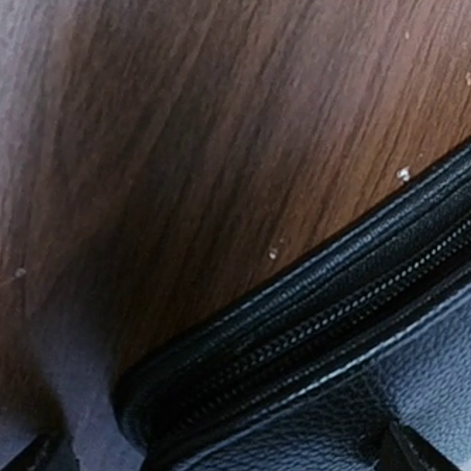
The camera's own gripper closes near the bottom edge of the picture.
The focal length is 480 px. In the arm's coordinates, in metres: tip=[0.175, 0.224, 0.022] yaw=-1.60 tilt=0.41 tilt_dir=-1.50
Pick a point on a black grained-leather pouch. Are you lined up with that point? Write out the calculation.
Black grained-leather pouch: at (432, 319)
Spot straight below the gripper: (226, 459)
Offset right in the picture ≈ 0.042 m
Offset up in the picture ≈ 0.029 m
Picture right, in the arm's axes = (cos(yaw), sin(yaw)) = (cos(-1.60), sin(-1.60)) = (-0.029, -1.000)
Picture up, in the arm's axes = (-sin(yaw), cos(yaw)) = (1.000, -0.029)
Move = offset right × picture right + offset up × picture up = 0.042 × (-0.029, -1.000) + 0.029 × (1.000, -0.029) = (0.028, -0.043) m
Target = tip + move = (0.175, 0.224) + (0.028, -0.043) = (0.203, 0.181) m
Distance to move = √(0.028² + (-0.043)²) = 0.051 m
Lined up (within 0.02 m)? 0.051 ≥ 0.02, so no
